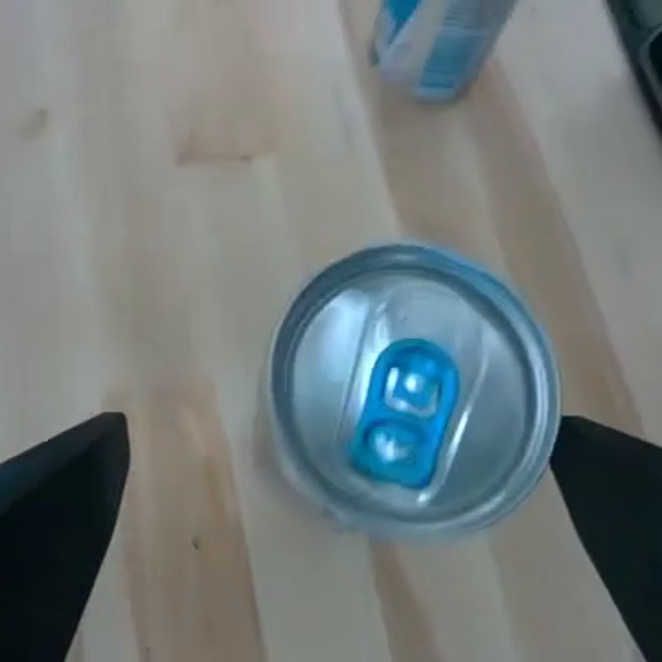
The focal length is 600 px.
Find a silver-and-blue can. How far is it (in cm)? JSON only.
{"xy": [436, 35], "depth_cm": 23.6}
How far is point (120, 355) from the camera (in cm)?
23.4
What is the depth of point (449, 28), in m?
0.23
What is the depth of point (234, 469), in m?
0.23
